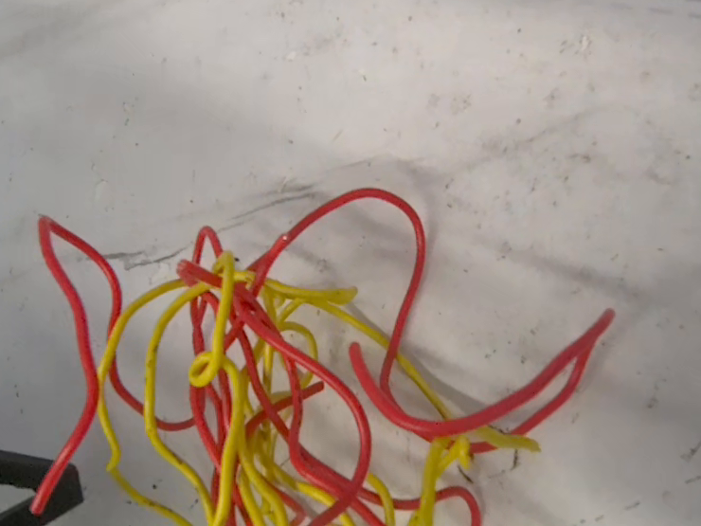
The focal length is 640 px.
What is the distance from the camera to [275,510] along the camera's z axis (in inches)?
6.55

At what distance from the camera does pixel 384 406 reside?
0.178 m

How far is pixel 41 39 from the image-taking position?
0.340m

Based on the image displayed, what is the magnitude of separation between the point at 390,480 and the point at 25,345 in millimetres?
188

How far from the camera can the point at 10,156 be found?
33.1cm

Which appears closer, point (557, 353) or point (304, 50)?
point (557, 353)

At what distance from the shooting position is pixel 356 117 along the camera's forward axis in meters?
0.241

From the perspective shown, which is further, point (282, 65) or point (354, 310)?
point (282, 65)

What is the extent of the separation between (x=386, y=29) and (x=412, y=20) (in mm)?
11

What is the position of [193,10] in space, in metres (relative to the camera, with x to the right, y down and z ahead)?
(-0.068, -0.103, 0.293)

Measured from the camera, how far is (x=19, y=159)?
32.7 centimetres

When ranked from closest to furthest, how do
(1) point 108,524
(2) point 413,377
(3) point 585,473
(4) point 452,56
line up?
(3) point 585,473 → (2) point 413,377 → (4) point 452,56 → (1) point 108,524

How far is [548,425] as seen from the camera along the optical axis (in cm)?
18.5

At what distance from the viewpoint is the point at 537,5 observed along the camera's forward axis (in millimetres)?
219

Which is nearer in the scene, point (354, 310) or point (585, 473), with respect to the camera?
point (585, 473)

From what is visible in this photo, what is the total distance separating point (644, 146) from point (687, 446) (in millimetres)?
83

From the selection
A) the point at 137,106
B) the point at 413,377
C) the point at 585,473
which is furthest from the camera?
the point at 137,106

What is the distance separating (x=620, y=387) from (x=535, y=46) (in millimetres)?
108

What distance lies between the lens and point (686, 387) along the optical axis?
0.171 metres

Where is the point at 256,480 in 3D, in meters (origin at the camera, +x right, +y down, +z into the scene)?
(-0.025, 0.056, 0.170)

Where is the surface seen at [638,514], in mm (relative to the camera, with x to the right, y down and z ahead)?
(80, 65, 169)

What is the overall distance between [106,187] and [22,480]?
0.124m

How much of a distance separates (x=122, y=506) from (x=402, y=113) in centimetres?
17.8
